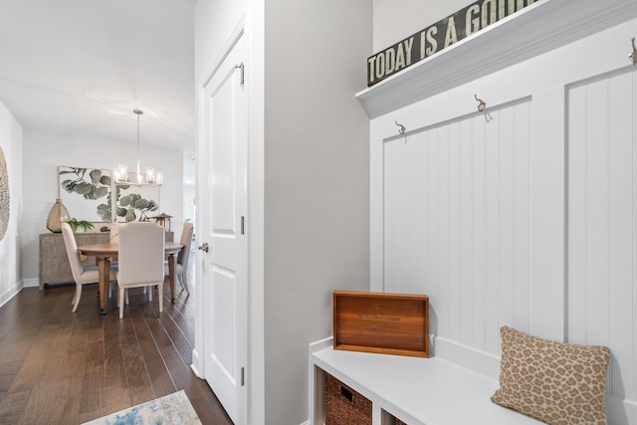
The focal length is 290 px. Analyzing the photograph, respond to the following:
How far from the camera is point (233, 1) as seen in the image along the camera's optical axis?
5.05 ft

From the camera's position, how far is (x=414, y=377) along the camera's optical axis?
1128 mm

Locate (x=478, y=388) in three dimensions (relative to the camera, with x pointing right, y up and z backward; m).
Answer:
(0.58, -0.64, -1.06)

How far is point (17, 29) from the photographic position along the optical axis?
2.33m

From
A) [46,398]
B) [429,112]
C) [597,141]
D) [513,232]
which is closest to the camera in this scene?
[597,141]

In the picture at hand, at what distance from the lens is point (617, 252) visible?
0.86m

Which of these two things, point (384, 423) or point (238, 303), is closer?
point (384, 423)

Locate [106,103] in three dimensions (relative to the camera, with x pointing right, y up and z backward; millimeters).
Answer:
(-2761, 1429, -3791)

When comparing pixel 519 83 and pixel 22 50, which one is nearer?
pixel 519 83

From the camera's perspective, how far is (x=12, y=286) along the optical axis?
13.7 feet

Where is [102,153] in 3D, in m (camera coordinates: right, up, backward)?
(-3.98, 1.08, -5.34)

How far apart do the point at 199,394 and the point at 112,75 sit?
127 inches

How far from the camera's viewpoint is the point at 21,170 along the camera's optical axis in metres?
4.67

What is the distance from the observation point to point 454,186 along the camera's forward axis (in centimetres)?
127

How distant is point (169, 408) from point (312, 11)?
7.32 ft

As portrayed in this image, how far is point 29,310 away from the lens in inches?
137

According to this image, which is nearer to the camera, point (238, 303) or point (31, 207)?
point (238, 303)

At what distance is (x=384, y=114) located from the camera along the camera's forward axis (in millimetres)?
1543

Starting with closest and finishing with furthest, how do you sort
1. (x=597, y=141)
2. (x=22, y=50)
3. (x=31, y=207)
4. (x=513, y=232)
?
(x=597, y=141) → (x=513, y=232) → (x=22, y=50) → (x=31, y=207)

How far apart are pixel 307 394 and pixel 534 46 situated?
167 centimetres

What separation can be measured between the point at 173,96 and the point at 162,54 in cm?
94

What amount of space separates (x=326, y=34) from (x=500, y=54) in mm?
801

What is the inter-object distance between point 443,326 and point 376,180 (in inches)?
30.8
